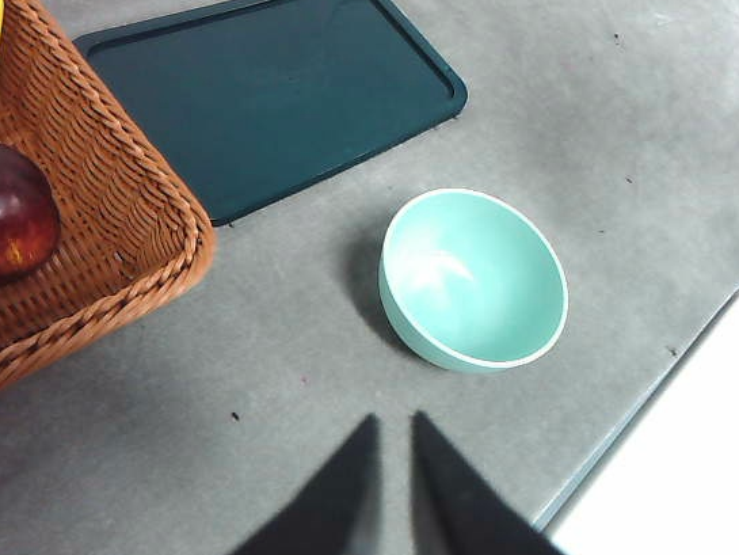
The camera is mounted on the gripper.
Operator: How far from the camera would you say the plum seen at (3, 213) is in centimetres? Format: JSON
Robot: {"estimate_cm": 28.6}
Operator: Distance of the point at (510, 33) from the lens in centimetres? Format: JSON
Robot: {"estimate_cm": 58.3}
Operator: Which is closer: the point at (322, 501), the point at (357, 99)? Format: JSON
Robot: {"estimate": "point at (322, 501)"}
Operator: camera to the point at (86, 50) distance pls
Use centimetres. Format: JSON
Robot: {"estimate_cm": 41.6}
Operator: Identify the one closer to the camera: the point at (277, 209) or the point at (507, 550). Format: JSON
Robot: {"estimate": "point at (507, 550)"}
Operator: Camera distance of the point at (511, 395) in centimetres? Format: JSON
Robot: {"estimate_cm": 39.5}
